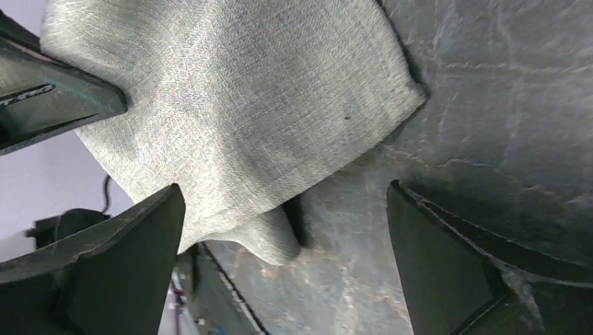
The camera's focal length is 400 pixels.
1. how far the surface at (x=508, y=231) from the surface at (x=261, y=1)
About 123 millimeters.
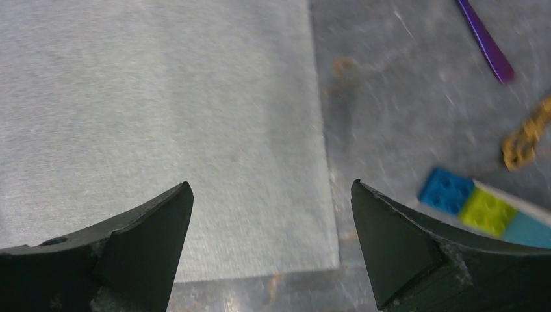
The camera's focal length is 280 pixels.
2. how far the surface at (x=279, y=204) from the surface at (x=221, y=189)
About 53 millimeters.
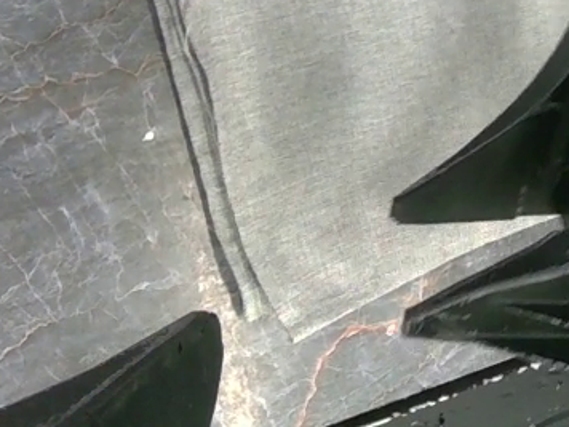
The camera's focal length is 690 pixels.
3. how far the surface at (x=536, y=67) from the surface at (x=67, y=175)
About 256 millimeters.
